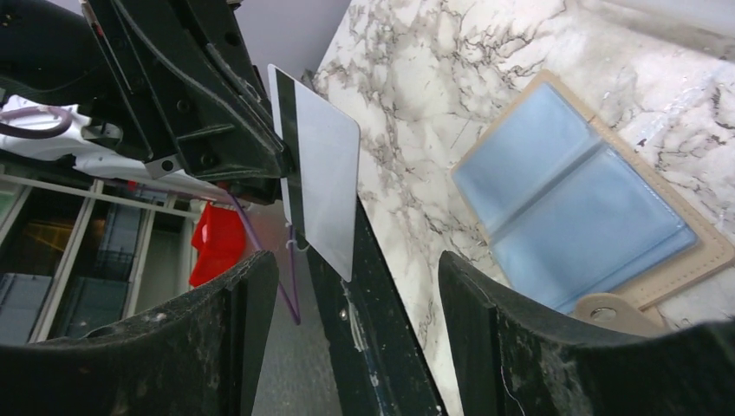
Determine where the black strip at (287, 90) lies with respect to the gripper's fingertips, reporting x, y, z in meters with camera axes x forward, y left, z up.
(-0.012, 0.025, 0.063)
